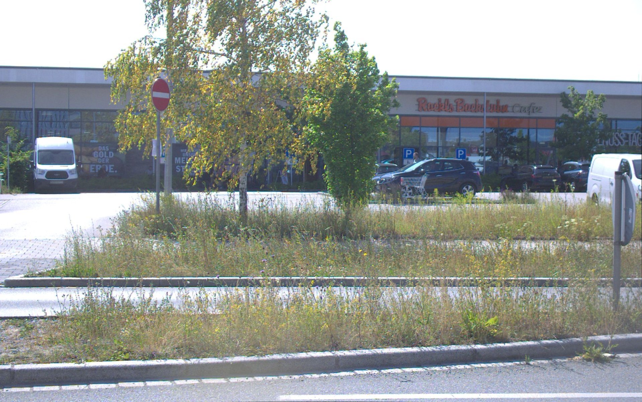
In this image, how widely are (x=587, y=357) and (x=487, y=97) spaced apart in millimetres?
63532

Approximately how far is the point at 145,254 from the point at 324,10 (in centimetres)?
811

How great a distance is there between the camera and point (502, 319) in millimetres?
9121

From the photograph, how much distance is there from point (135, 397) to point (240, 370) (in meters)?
0.78

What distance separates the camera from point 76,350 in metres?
8.11

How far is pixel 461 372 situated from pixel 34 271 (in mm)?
8356

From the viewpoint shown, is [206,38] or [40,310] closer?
[40,310]

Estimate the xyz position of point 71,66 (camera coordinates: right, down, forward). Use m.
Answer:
(-13.29, -6.93, 61.47)

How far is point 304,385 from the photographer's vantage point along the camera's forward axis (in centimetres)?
747

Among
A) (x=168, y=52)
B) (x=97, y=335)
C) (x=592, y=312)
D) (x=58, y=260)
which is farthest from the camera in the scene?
(x=168, y=52)

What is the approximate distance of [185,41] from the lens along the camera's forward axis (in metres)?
23.2

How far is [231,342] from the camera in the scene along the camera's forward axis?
7955mm

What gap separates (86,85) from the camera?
6601cm

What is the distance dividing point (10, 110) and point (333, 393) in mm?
60866

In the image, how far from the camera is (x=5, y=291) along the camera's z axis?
13109 millimetres

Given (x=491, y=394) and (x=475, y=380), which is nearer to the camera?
(x=491, y=394)

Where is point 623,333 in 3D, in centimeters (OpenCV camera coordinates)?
(238, 106, 897)

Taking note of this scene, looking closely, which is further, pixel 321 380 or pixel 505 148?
pixel 505 148

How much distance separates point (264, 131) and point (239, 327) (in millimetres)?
13150

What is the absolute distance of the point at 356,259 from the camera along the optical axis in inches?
611

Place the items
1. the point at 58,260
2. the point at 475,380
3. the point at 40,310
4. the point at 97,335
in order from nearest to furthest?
the point at 475,380
the point at 97,335
the point at 40,310
the point at 58,260

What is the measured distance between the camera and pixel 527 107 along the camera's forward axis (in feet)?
235

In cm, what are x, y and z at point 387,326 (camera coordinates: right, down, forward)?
(52, 96, 857)
